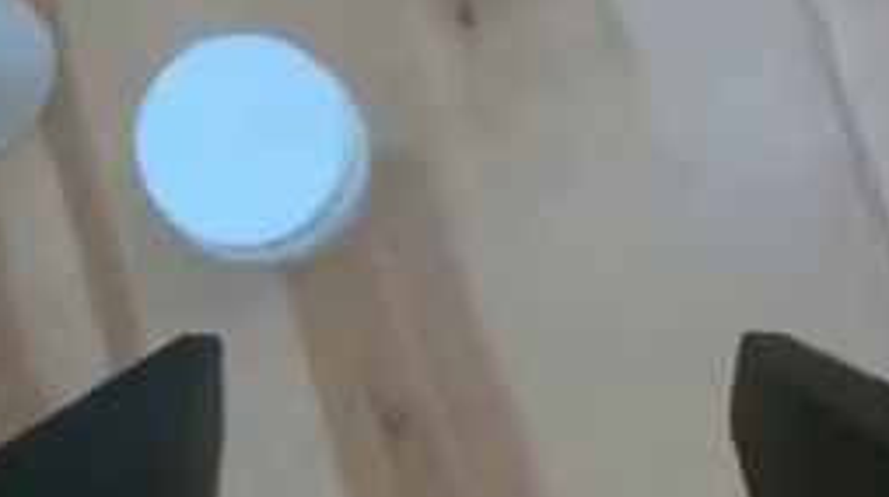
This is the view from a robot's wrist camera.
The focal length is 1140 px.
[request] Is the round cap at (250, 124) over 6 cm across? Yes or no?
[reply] No
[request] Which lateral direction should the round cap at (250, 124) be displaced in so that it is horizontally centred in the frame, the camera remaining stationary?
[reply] Right
